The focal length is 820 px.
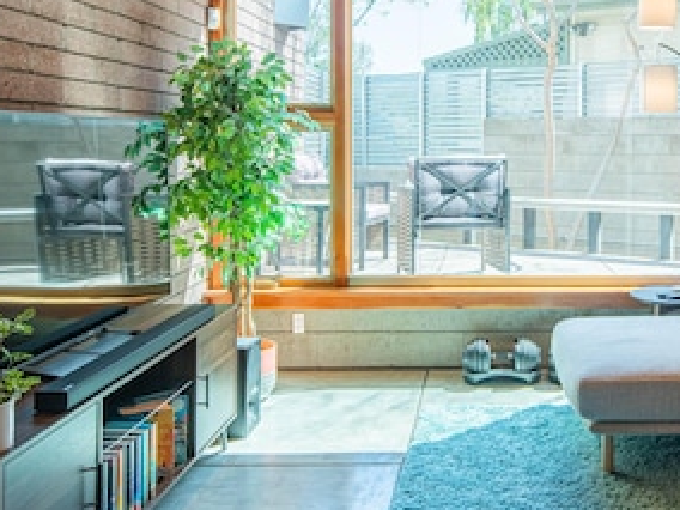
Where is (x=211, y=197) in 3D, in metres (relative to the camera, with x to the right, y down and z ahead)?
(-0.51, -0.25, 3.54)

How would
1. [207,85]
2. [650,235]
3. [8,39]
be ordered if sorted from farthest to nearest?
[650,235]
[207,85]
[8,39]

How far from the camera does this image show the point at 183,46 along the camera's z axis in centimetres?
413

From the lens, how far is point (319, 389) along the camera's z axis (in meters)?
4.22

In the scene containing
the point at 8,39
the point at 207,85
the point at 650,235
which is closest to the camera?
the point at 8,39

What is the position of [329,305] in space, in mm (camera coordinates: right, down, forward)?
(-37, 254, 4455)

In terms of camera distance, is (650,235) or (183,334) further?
(650,235)

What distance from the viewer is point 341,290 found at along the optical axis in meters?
4.53

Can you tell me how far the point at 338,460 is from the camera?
3.32 metres

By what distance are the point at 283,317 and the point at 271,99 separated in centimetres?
139

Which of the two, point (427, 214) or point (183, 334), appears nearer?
point (183, 334)

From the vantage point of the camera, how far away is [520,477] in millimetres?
2992

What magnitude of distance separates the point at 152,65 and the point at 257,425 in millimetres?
1641

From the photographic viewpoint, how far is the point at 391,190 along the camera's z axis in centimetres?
471

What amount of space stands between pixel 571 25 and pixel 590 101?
18.0 inches

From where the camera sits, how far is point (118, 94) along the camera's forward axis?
346cm

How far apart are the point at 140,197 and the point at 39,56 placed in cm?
66

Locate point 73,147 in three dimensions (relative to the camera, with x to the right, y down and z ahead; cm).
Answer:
(-84, -36, 285)

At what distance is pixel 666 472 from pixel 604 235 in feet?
6.13

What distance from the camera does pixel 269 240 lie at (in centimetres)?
380

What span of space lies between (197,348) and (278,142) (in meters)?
1.04

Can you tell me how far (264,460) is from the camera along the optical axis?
338 cm

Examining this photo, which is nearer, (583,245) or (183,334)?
(183,334)
